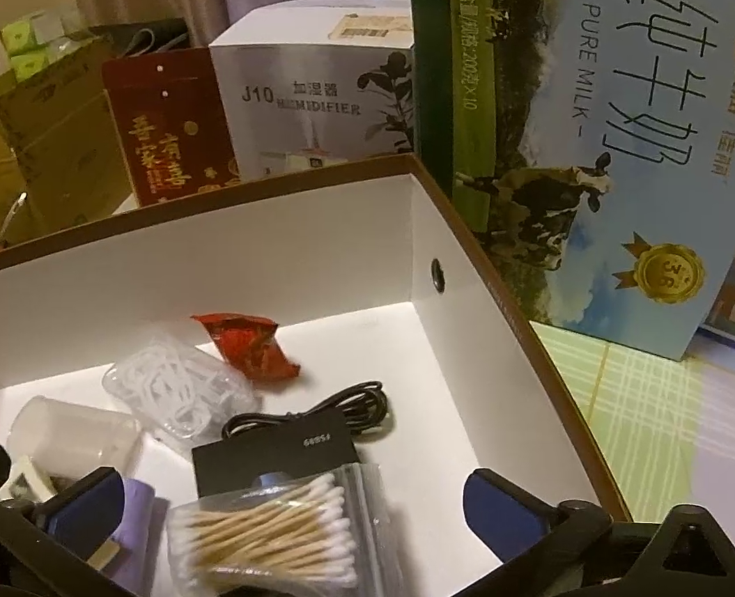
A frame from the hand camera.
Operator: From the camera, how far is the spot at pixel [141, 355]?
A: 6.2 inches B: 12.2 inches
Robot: B
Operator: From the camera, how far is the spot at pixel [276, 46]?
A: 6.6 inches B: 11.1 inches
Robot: B
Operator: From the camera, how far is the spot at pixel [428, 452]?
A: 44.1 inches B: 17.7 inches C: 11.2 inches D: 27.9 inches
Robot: C
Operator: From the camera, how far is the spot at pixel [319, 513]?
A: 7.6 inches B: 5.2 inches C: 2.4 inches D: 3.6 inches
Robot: A
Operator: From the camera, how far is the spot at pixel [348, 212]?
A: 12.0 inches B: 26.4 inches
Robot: A
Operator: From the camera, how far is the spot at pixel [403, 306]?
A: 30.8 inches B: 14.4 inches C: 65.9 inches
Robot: B
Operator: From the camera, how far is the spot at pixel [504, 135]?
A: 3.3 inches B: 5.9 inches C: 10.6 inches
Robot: C
